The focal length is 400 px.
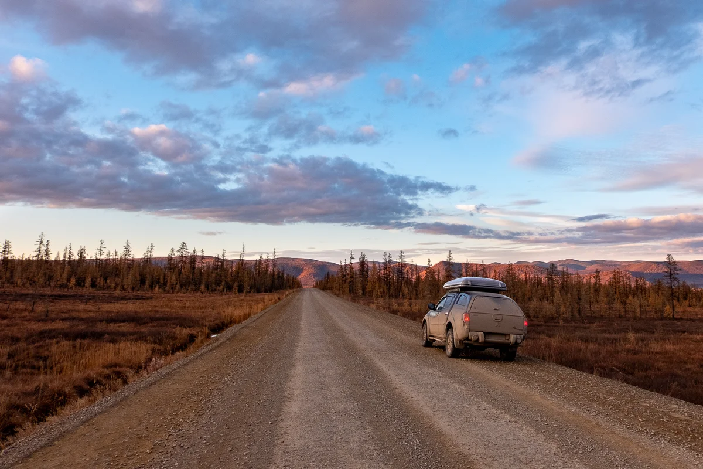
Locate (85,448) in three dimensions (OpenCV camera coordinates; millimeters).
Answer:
(-3211, 2575, 4871)

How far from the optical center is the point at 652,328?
123ft

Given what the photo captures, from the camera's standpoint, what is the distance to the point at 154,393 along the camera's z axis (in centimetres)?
764

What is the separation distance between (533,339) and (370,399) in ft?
49.0

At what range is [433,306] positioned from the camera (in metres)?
13.4

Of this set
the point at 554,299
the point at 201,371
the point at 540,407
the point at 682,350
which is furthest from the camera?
the point at 554,299

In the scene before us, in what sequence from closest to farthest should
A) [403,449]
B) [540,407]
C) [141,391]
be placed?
1. [403,449]
2. [540,407]
3. [141,391]

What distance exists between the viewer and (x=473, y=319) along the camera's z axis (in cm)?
1073

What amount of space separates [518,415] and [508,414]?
0.13 meters

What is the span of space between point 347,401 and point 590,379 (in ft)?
19.0

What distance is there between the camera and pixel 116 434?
17.6 feet

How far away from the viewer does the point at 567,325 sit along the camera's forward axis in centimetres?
3831

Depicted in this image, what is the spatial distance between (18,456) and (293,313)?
24.4 m

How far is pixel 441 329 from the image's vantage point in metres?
12.3

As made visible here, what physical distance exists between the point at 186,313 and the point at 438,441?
3226cm

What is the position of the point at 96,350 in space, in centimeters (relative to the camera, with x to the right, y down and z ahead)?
(-940, 430, 1492)

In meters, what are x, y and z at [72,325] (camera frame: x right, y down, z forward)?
(-15.97, 5.21, 23.11)

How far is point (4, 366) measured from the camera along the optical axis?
13.0 m

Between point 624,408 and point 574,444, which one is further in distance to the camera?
point 624,408

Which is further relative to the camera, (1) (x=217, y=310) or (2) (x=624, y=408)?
(1) (x=217, y=310)

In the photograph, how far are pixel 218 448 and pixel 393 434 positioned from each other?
6.90 ft

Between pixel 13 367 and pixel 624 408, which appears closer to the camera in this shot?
pixel 624 408

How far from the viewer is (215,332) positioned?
75.7 ft
